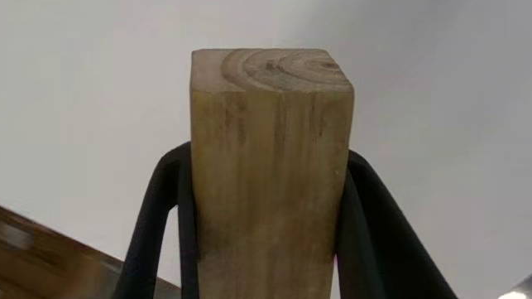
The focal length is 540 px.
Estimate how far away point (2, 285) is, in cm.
98.3
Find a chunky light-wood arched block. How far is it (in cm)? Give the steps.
Location: (269, 193)
Endpoints: (194, 196), (341, 196)
Apparent span = 341 − 194 = 147 px
Physical span ≈ 2.9 cm
Depth = focal length × physical span ÷ apparent span = 540 × 2.9 ÷ 147 = 10.7 cm
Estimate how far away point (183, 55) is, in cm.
30.0
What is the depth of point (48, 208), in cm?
41.2
